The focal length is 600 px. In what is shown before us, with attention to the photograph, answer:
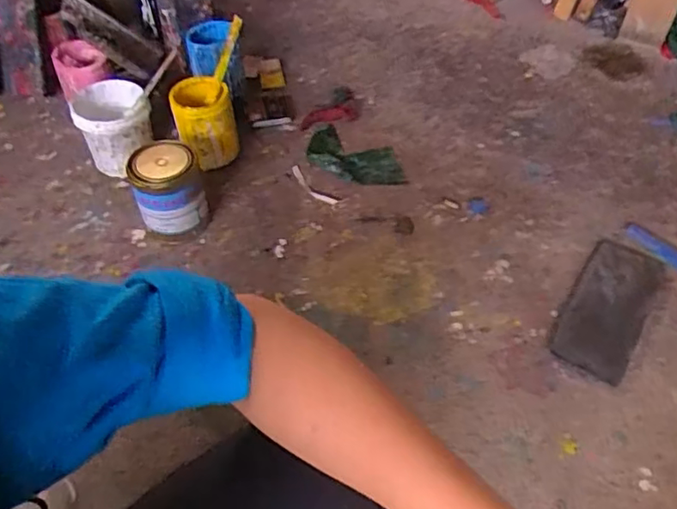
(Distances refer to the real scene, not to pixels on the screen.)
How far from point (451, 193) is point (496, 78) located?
1.248 ft

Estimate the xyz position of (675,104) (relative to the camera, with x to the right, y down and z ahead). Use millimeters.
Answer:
(672, -299, 1190)

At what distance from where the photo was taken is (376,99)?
1.235 metres

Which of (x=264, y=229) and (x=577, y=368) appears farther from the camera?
(x=264, y=229)

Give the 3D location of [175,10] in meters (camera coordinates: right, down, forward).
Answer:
(-0.324, -0.485, 1.190)

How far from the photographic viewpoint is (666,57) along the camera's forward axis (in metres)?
1.303

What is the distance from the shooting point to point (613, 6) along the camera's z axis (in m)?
1.387

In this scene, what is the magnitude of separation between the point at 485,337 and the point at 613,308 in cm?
18.5

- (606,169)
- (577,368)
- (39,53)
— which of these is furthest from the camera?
(39,53)

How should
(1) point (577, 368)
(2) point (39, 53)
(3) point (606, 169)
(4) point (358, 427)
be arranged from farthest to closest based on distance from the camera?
(2) point (39, 53)
(3) point (606, 169)
(1) point (577, 368)
(4) point (358, 427)

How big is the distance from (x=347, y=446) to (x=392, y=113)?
999 millimetres

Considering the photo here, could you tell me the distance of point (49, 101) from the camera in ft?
4.006

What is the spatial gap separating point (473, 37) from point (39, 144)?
38.34 inches

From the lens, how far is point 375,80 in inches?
50.51

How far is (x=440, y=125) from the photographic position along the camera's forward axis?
116.4 cm

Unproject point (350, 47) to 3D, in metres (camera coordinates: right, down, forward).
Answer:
(0.027, -0.476, 1.378)

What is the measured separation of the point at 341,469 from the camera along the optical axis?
294 millimetres

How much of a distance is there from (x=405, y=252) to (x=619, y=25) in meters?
0.873

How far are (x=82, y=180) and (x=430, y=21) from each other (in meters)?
0.874

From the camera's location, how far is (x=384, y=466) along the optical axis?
0.268 meters

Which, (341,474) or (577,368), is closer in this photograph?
(341,474)

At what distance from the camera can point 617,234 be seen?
38.01 inches

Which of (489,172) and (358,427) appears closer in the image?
(358,427)
